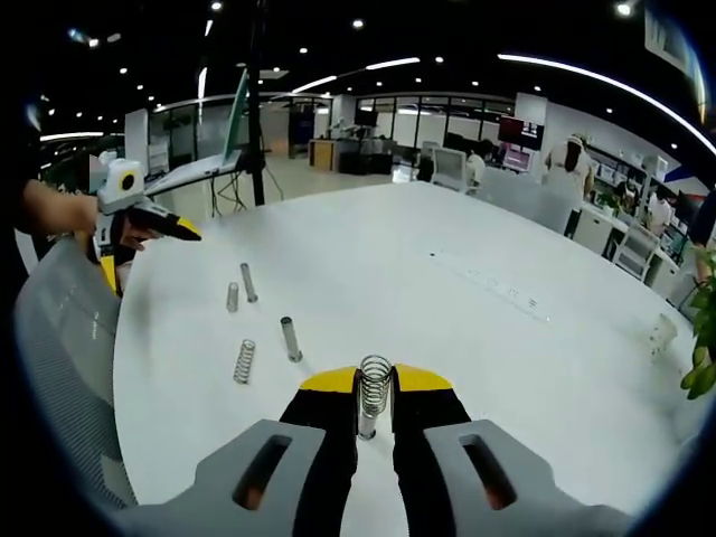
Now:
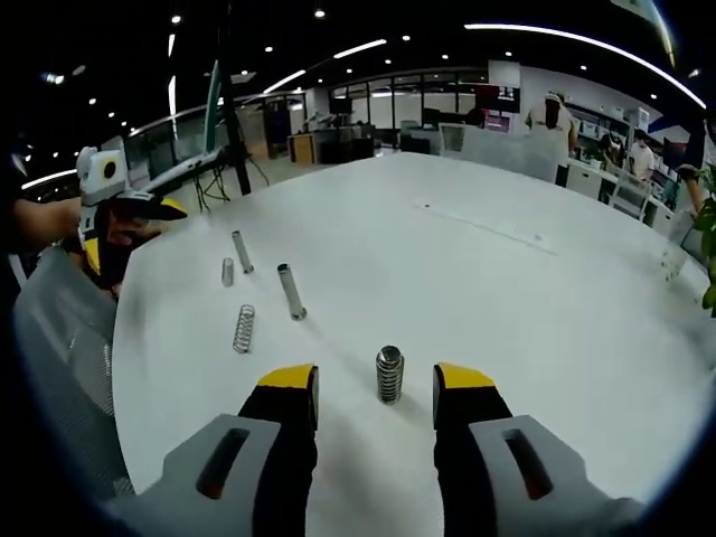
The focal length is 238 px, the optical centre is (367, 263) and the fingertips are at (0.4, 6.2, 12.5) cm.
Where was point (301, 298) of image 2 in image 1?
[297, 342]
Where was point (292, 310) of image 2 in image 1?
[290, 352]
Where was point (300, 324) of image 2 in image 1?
[296, 366]
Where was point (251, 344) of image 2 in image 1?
[249, 377]
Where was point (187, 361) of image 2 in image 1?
[190, 381]
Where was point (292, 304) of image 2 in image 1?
[290, 348]
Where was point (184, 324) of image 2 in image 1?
[188, 343]
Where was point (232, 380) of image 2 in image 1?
[231, 408]
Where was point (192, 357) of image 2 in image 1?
[195, 378]
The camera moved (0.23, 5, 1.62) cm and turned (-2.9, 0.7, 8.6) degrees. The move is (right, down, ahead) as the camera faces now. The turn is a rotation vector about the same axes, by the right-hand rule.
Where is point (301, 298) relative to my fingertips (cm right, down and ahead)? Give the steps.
Same point in image 1: (297, 342)
Lens distortion: too large to triangulate
Depth ~ 24.6 cm
Right of the camera ~ -7.1 cm
Down from the camera ~ 3.7 cm
From the fingertips = (right, down, depth) - fingertips = (-7.1, 3.7, 24.6) - (0.4, 6.2, 12.5) = (-7.5, -2.5, 12.1) cm
Between the fingers? no
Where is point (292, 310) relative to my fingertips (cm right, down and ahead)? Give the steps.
Same point in image 1: (290, 352)
Lens distortion: too large to triangulate
Depth ~ 21.8 cm
Right of the camera ~ -7.2 cm
Down from the camera ~ 4.5 cm
From the fingertips = (right, down, depth) - fingertips = (-7.2, 4.5, 21.8) - (0.4, 6.2, 12.5) = (-7.6, -1.7, 9.3) cm
Between the fingers? no
